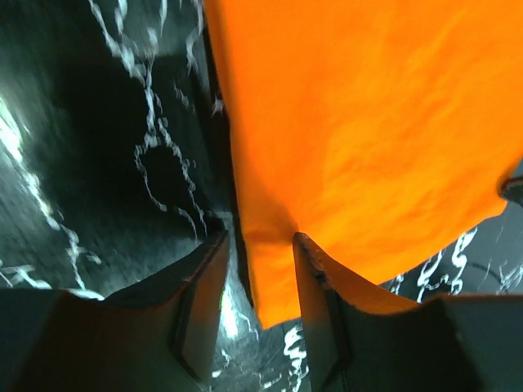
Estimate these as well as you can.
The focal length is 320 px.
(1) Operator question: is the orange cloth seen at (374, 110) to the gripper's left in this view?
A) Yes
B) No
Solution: B) No
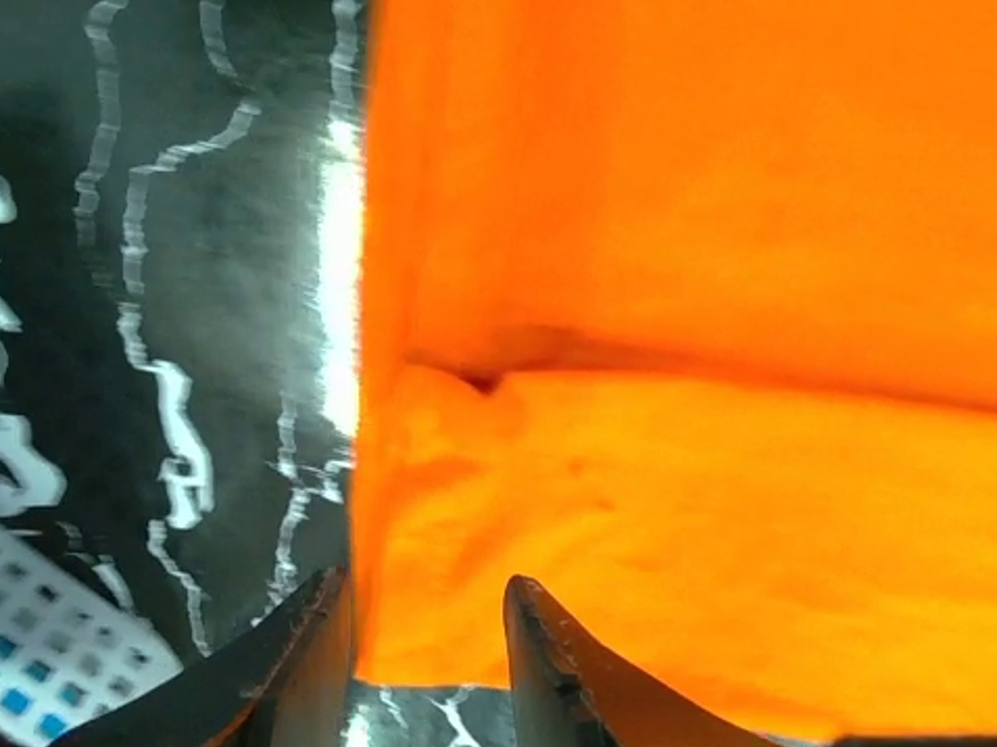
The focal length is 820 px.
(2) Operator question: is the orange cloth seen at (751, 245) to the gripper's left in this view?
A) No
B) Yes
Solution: A) No
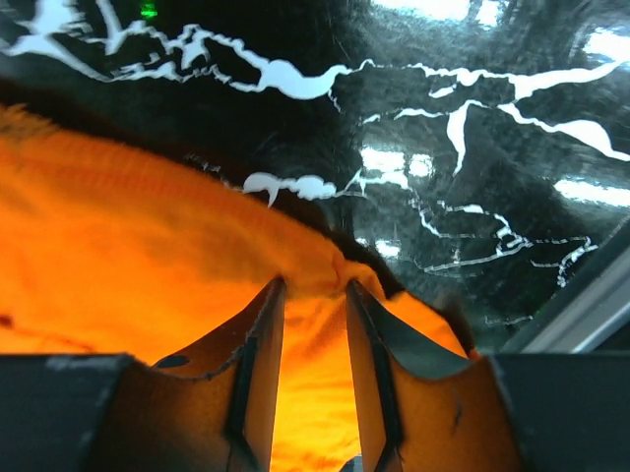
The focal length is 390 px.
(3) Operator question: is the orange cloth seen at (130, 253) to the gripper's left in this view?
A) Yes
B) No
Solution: A) Yes
